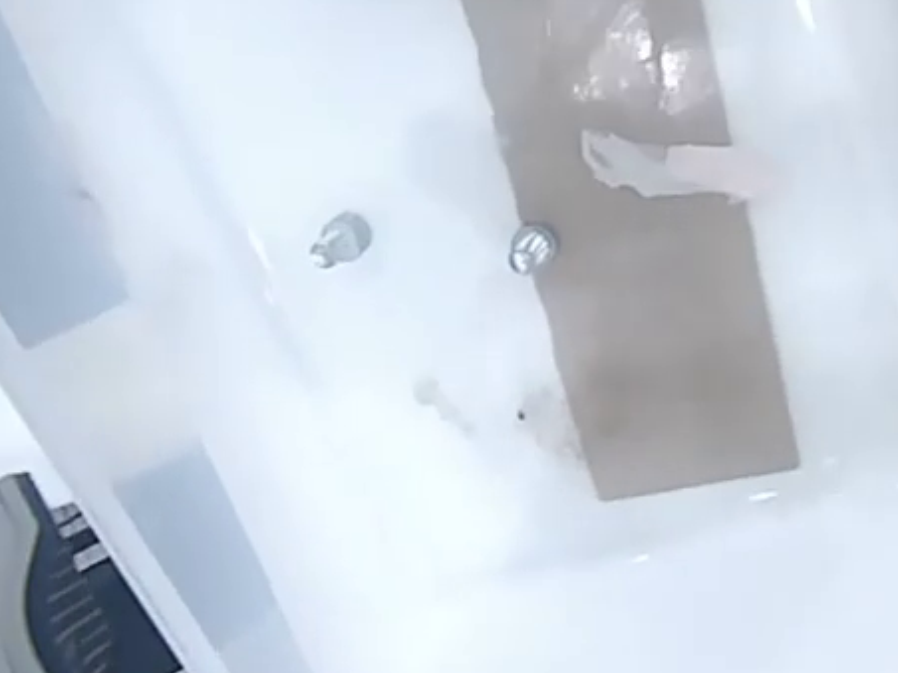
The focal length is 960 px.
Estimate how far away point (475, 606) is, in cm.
32.4
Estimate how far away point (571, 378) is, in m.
0.283
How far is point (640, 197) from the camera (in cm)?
25.7
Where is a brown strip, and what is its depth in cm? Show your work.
Position in the image: (634, 10)
Opposite edges: (484, 94), (707, 43)
Size in pixels = sqrt((707 - 484)^2 + (94 - 43)^2) = 229 px
Real size ≈ 5.7 cm
Depth = focal length * real size / size in pixels = 960 * 5.7 / 229 = 23.9 cm
